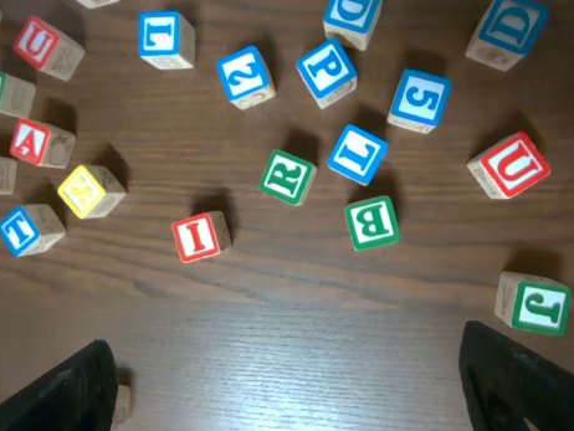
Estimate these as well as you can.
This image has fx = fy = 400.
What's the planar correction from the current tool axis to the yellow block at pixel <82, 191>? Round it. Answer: left 14 centimeters and down 3 centimeters
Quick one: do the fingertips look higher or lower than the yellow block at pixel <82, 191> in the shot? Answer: lower
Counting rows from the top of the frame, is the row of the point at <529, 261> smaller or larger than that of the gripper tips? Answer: smaller
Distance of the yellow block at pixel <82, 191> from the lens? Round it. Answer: 30 centimeters
